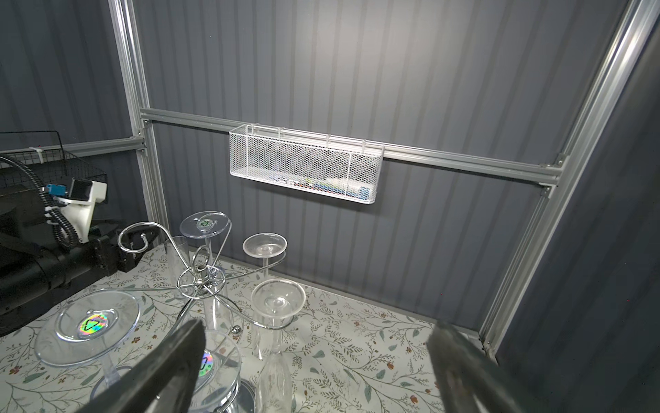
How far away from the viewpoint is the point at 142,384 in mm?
63

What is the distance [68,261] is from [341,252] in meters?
0.61

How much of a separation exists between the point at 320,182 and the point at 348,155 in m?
0.10

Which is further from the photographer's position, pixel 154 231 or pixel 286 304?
pixel 154 231

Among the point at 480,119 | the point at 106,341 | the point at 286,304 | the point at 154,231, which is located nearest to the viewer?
the point at 106,341

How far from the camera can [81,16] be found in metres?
0.62

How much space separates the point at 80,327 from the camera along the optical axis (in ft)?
0.70

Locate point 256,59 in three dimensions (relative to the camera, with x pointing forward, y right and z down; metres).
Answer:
(0.636, -0.169, -0.366)

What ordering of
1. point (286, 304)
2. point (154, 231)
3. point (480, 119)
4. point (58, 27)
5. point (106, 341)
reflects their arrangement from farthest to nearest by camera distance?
point (58, 27)
point (480, 119)
point (154, 231)
point (286, 304)
point (106, 341)

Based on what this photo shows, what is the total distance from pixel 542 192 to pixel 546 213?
4.5cm

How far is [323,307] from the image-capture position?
704mm

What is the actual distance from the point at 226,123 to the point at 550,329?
93.3 cm

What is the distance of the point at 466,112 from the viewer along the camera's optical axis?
20.86 inches

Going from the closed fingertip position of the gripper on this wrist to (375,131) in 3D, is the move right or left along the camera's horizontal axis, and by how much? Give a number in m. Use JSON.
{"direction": "right", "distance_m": 0.152}

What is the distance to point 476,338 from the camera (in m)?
0.67

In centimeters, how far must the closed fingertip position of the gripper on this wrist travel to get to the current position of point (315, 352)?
56.9

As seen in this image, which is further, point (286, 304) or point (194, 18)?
point (194, 18)

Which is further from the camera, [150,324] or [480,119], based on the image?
[150,324]

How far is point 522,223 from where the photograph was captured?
56.9 centimetres

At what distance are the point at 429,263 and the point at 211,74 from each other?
32.77 inches

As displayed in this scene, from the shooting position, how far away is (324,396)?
0.49m

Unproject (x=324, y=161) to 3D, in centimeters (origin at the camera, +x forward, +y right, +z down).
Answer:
(56.2, 1.5, -9.0)

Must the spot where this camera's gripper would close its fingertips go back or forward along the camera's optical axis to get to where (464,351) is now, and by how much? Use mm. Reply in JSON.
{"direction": "back", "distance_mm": 21}

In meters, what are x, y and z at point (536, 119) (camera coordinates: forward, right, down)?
(0.498, 0.472, -0.165)

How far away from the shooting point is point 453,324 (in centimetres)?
71.3

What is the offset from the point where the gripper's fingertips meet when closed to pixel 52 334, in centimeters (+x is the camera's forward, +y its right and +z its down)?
(10.9, -23.4, 6.0)

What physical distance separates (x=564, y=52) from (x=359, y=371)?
2.490 feet
